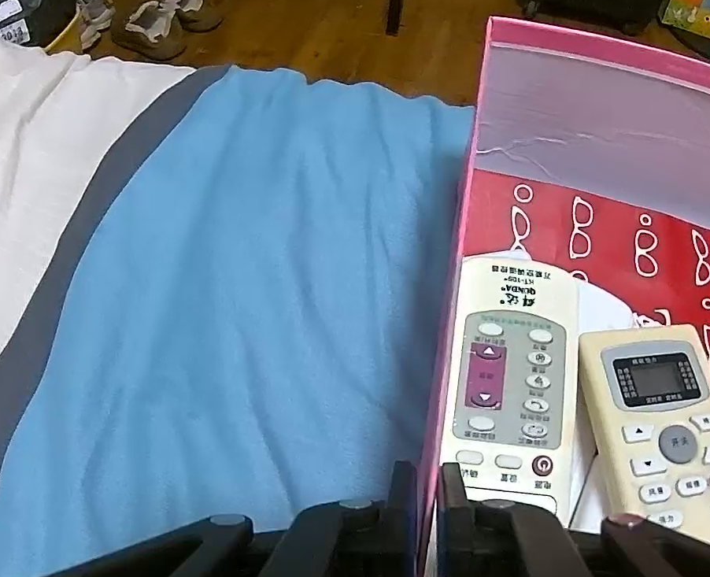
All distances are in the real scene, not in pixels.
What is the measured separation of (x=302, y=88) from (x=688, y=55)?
132.6 centimetres

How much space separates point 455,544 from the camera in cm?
9.4

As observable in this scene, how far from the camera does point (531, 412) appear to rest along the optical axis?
8.07 inches

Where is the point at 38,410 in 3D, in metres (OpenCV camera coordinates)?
(-0.152, 0.054, 0.248)

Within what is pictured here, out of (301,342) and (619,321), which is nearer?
(619,321)

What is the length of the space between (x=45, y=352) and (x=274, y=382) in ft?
0.395

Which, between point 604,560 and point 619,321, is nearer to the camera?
point 604,560

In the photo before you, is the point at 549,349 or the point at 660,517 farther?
the point at 549,349

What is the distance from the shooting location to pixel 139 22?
1099mm

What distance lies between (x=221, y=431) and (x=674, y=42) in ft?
5.037

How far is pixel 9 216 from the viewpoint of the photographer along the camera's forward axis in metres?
0.314

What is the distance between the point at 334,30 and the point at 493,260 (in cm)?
110.0

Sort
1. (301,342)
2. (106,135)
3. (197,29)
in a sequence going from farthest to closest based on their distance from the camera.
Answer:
(197,29) → (106,135) → (301,342)

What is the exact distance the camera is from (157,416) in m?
0.248

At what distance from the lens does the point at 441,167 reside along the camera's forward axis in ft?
1.114

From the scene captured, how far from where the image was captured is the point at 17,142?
0.352 meters

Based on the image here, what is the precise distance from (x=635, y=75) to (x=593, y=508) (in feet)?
0.667

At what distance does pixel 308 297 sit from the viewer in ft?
0.937

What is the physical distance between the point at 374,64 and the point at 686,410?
3.446 feet

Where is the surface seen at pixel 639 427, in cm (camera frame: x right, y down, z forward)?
(10.3, 5.0, 19.2)

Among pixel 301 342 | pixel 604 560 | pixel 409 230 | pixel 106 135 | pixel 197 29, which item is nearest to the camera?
pixel 604 560

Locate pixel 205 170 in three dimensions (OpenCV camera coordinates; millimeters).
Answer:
(-88, -70, 337)

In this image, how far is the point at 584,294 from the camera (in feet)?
0.791
